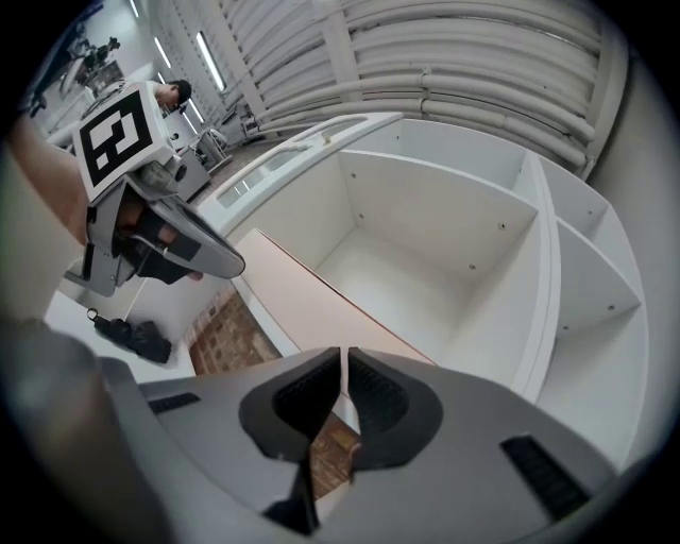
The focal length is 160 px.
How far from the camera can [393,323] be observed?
13.40 inches

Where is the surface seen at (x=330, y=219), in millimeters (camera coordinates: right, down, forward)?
(-32, -138, 412)

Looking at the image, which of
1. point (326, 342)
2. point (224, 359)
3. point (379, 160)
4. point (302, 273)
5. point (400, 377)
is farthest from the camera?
point (224, 359)

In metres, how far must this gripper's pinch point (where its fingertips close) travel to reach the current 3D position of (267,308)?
0.083

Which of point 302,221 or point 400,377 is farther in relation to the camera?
point 302,221

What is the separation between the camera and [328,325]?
0.129 m

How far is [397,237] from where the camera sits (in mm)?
407

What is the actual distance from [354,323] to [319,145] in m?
0.386

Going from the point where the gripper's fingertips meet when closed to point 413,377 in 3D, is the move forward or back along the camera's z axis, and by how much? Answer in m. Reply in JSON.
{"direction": "back", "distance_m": 0.043}

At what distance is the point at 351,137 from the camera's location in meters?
0.314

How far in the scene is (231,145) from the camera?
2653mm

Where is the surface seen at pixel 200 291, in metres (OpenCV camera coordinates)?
(-0.526, 0.074, 0.476)

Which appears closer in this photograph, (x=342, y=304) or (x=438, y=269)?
(x=342, y=304)

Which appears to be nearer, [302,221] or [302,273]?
[302,273]

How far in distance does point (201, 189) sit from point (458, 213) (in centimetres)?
285.9

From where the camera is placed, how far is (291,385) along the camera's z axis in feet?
0.207

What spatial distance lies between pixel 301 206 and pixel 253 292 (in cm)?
22.8

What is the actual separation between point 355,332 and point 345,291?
28.4 centimetres

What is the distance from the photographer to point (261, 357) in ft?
1.434

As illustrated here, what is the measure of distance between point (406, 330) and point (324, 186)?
14.56 inches

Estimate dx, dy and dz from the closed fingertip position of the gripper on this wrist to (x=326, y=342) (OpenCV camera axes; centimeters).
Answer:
(-0.6, 0.5, 1.8)

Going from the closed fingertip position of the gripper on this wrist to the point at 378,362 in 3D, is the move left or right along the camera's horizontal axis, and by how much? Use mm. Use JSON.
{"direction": "right", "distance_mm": 27}

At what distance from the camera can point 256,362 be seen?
0.432m

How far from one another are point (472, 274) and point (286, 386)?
0.409 m

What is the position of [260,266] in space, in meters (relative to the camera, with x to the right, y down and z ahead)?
(-0.098, -0.006, 0.179)

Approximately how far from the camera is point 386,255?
429 mm

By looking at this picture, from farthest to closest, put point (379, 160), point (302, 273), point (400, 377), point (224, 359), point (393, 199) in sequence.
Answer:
point (224, 359) > point (393, 199) > point (379, 160) > point (302, 273) > point (400, 377)
